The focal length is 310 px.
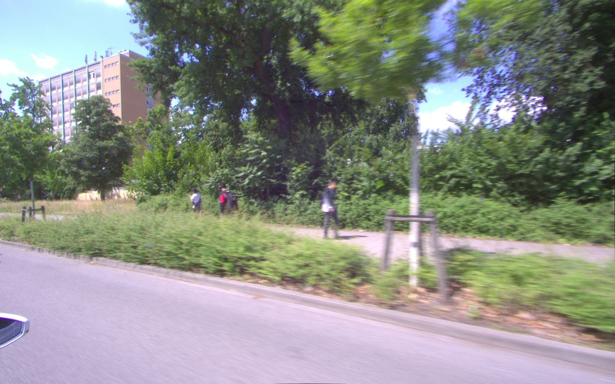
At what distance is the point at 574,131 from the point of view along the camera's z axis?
9.26m

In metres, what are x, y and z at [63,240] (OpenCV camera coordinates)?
(-6.43, 1.08, 8.30)

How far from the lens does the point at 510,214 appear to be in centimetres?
874

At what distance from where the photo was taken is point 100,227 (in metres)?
7.51

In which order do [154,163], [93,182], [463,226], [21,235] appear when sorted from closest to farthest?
[463,226] < [21,235] < [154,163] < [93,182]

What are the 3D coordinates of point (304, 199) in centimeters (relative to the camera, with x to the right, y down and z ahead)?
(-14, 7, 1242)

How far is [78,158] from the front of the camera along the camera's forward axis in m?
29.8

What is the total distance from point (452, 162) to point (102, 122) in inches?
1340

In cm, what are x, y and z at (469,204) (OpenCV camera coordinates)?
(475, 18, 927)

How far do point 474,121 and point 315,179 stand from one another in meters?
6.17

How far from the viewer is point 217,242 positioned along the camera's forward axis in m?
5.65

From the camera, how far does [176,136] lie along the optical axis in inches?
1130

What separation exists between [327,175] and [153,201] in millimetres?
11412

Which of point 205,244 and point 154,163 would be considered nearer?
point 205,244

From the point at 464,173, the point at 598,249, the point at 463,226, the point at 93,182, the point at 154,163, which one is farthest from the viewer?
the point at 93,182

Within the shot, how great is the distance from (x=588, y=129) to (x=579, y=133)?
1966mm

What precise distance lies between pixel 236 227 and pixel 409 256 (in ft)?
12.5

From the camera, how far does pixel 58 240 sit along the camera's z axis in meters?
8.59

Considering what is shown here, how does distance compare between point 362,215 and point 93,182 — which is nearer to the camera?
point 362,215

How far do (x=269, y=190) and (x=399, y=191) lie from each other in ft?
18.5

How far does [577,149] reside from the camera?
8345 mm

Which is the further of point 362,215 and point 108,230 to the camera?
point 362,215

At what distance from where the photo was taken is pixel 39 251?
9154 millimetres
